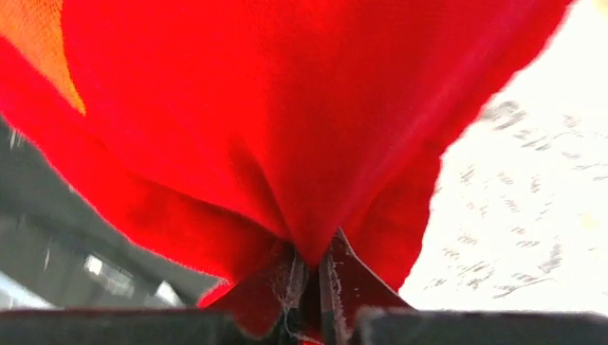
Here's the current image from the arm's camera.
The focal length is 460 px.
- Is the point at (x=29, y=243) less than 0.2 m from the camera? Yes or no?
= no
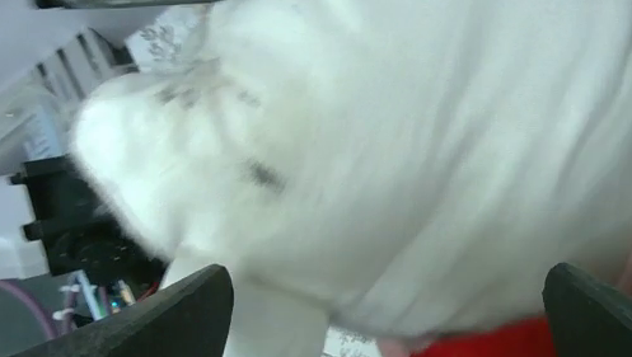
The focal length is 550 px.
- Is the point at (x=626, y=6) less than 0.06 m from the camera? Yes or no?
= no
